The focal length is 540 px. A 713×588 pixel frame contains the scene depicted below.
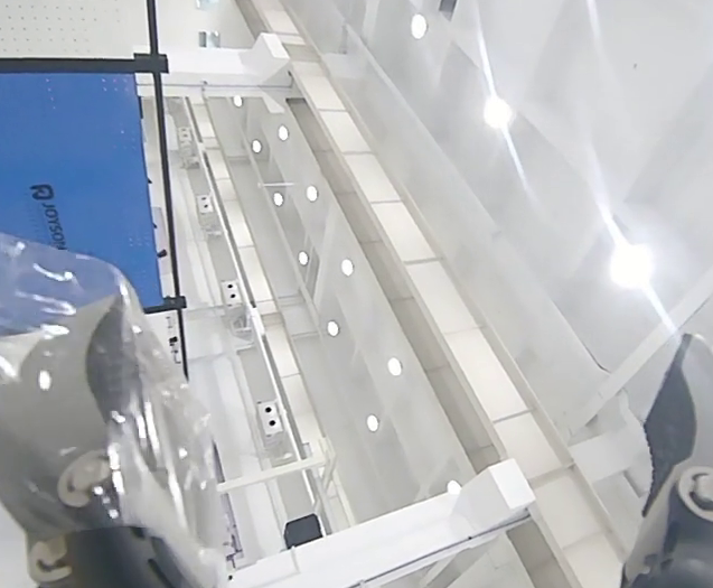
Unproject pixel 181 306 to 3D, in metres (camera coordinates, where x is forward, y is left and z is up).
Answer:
(3.192, 1.002, -0.072)

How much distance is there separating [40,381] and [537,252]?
582.1 centimetres

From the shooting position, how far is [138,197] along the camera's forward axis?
2.582 meters

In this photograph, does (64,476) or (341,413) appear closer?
(64,476)

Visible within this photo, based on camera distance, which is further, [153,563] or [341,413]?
[341,413]

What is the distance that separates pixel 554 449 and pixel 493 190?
292.6 centimetres

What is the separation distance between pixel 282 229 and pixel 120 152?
19.458ft

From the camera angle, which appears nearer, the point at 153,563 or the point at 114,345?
the point at 153,563

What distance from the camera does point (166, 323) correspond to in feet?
10.524

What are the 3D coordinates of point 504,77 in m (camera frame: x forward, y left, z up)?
(5.606, -1.567, 2.301)

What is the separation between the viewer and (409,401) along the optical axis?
22.324 feet

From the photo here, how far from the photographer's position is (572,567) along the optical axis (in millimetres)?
4785

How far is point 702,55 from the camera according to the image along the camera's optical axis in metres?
3.884

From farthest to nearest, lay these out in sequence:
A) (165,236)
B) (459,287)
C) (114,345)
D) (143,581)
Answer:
(459,287)
(165,236)
(114,345)
(143,581)

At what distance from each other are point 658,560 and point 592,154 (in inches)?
213.41

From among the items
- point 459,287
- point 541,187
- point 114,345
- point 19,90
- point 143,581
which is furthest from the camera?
point 459,287

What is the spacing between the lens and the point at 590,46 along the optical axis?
4.714 m

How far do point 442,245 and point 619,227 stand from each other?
2.311 m

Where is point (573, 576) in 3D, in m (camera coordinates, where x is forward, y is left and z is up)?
(4.753, -2.045, -2.680)

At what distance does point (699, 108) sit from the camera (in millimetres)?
4004

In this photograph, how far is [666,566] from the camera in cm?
6.6

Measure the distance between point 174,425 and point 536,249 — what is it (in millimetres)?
5801

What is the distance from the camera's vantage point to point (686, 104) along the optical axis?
13.310 ft
